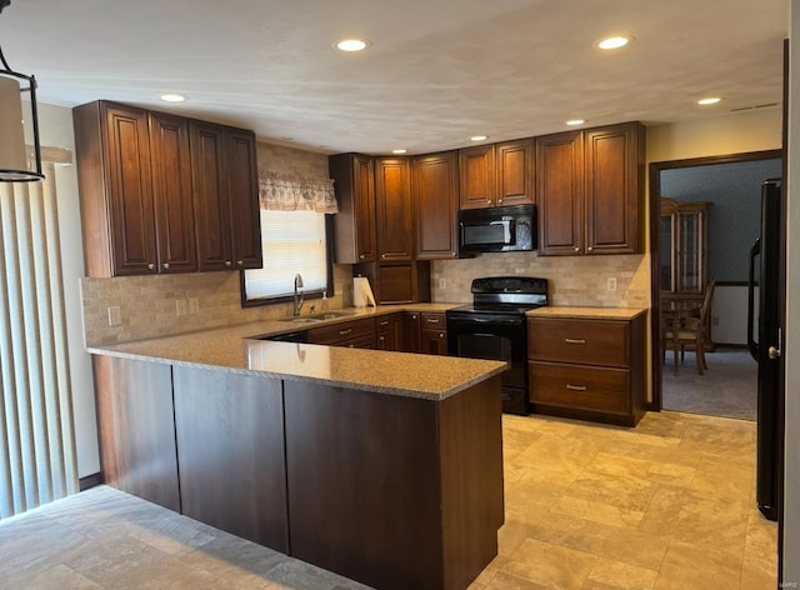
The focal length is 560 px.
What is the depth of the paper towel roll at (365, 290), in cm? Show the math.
Opposite edges: (364, 276), (364, 307)
Real span ≈ 29.5 cm
Apparent span = 307 - 276 = 31 px
Depth = focal length × real span / apparent span = 560 × 29.5 / 31 = 532.9 cm
